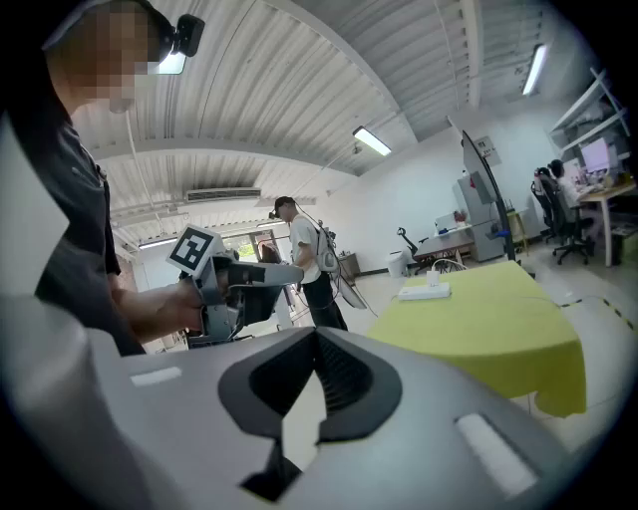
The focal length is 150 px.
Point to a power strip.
(423, 292)
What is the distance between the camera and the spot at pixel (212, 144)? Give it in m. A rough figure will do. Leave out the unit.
1.4
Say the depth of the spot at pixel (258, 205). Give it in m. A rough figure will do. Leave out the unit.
3.7
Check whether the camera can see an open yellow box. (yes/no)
No.
